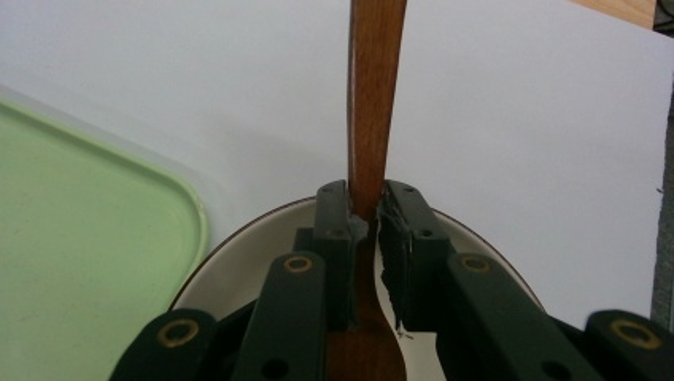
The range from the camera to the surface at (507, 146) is two hundred three millimetres.
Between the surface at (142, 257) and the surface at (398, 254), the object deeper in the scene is the surface at (142, 257).
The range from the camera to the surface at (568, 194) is one hundred ninety-five millimetres.
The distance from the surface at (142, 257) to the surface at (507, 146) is two hundred five millimetres.
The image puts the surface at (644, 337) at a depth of fifty-five millimetres.
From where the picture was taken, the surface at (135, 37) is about two hundred nine millimetres away.
